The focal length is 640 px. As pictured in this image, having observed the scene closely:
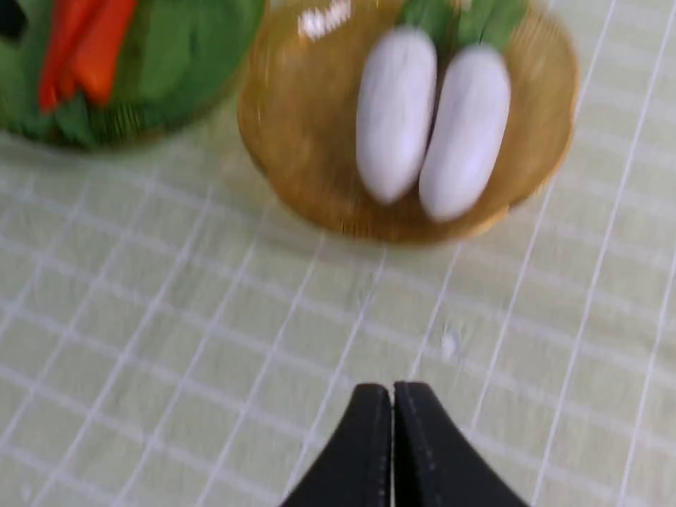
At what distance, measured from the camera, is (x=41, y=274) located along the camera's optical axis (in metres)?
0.477

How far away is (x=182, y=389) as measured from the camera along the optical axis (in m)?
0.431

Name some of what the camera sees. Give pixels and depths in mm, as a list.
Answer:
- amber plate (300, 140): 479 mm

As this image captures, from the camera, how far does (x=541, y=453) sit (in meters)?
0.388

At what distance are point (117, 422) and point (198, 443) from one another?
0.058m

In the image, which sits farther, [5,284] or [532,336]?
[5,284]

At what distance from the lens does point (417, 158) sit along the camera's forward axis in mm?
437

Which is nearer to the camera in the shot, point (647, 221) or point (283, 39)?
point (647, 221)

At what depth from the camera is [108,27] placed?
488mm

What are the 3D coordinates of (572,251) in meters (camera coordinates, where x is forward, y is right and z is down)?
(0.437, 0.162, -0.002)

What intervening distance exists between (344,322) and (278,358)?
0.051 metres

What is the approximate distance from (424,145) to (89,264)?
0.842 ft

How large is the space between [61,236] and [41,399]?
0.120 m

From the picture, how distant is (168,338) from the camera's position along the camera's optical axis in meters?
0.447

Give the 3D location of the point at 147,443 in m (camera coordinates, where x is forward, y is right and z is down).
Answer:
(0.419, -0.123, 0.123)

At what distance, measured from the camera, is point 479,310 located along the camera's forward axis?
42.8 cm

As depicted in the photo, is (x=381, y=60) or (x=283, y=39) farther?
(x=283, y=39)

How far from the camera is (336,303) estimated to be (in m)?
0.443
